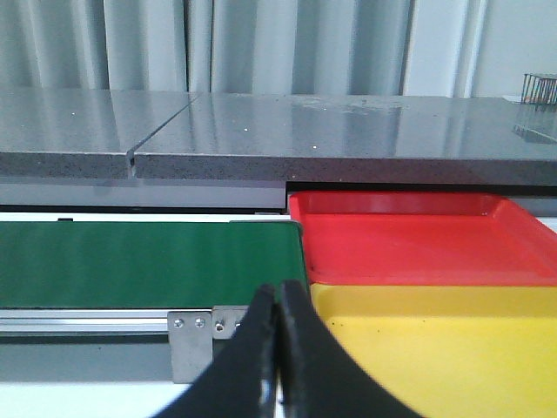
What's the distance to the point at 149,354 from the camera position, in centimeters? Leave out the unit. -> 37.3
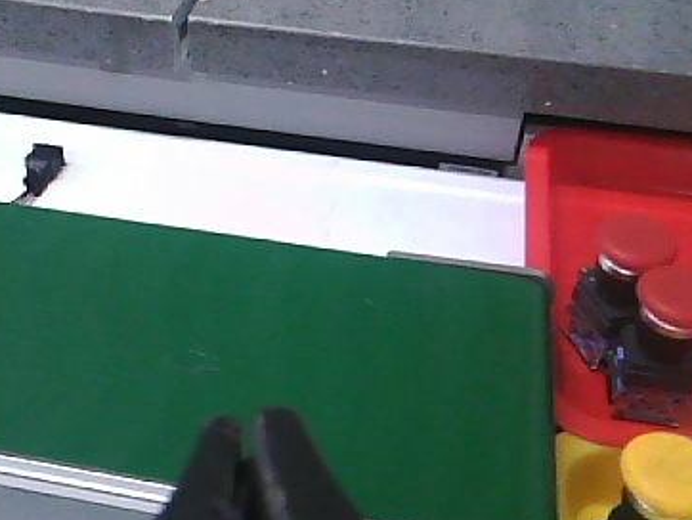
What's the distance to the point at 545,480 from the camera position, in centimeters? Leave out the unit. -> 37.6
